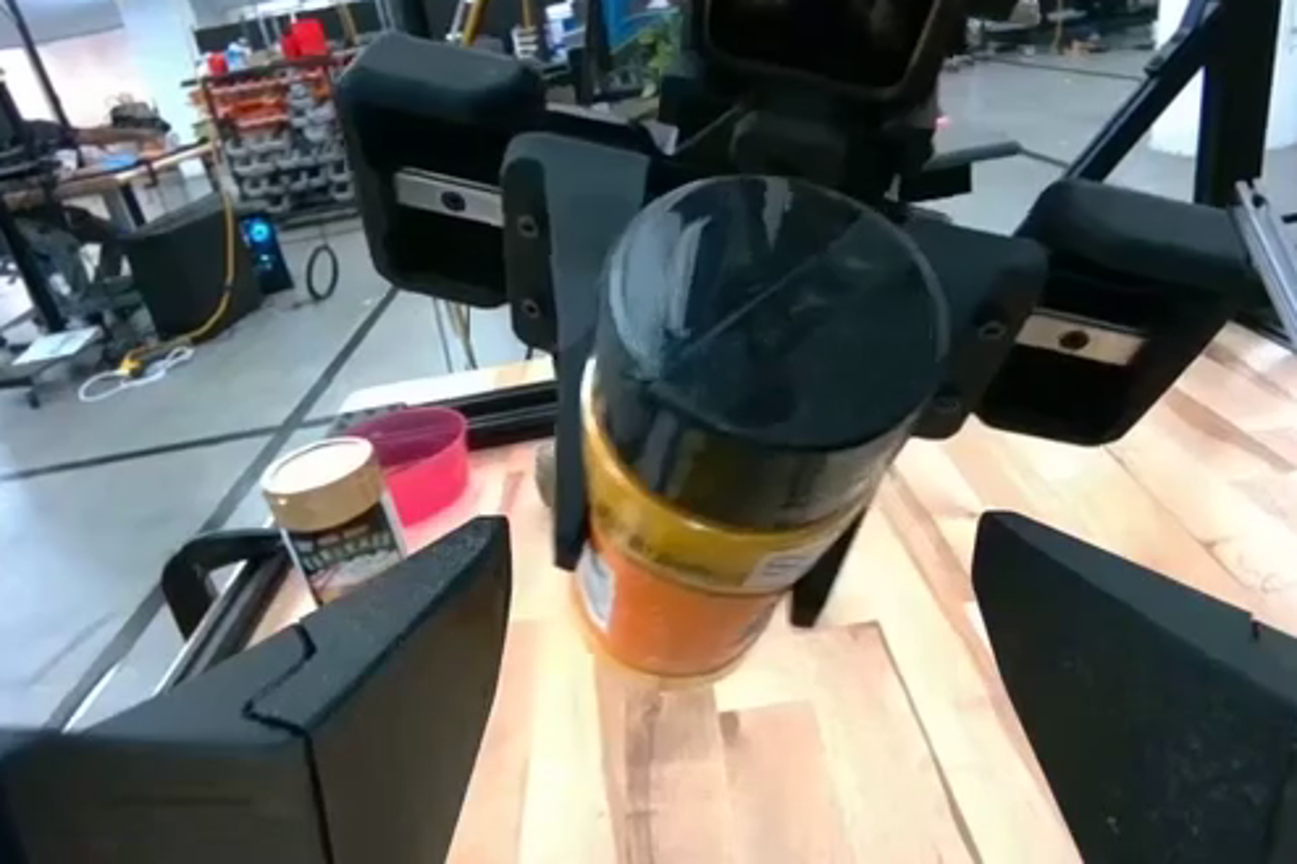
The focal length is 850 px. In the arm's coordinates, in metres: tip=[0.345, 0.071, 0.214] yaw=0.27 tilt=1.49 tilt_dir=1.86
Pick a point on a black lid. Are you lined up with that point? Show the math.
Black lid: at (773, 300)
Going straight down, the gripper lands at: (745, 547)
Gap right in the image ≈ 0.009 m
Gap up in the image ≈ 0.009 m
Image right, in the arm's axes = (cos(yaw), sin(yaw)) = (cos(0.27), sin(0.27)) = (0.964, 0.267)
Image up, in the arm's axes = (-sin(yaw), cos(yaw)) = (-0.267, 0.964)
Move = gap right · image right + gap up · image up = 0.009 · (0.964, 0.267) + 0.009 · (-0.267, 0.964) = (0.006, 0.011) m
Target = tip + move = (0.345, 0.071) + (0.006, 0.011) = (0.351, 0.082) m
Length of the move = √(0.006² + 0.011²) = 0.013 m
Lined up (within 0.02 m)? 0.013 < 0.02, so yes
